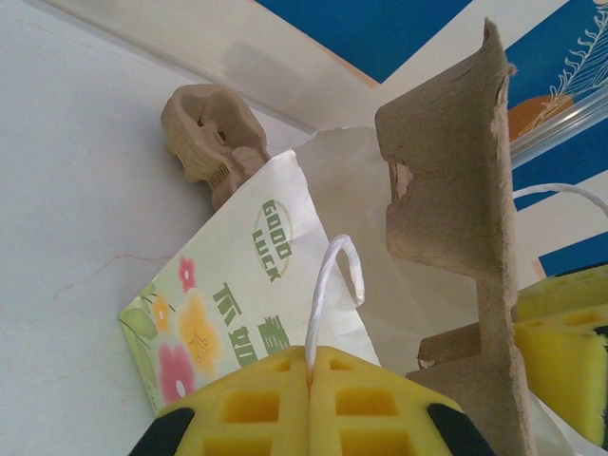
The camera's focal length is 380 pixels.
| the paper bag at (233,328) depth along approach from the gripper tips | 9 cm |
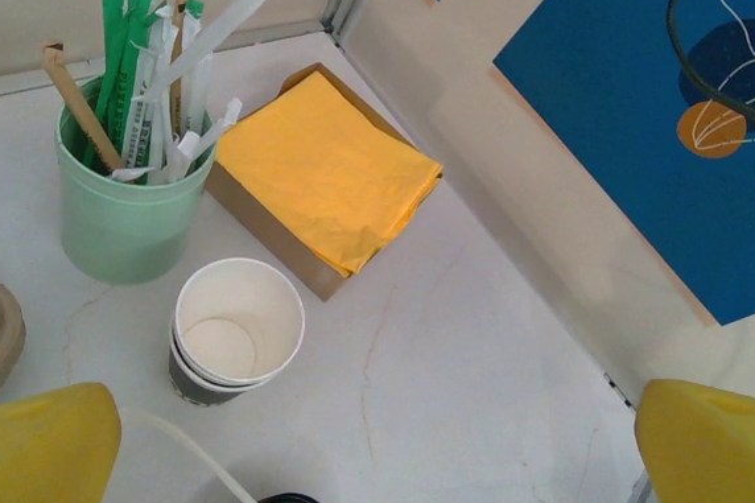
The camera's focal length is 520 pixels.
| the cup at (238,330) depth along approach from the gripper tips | 28 cm |
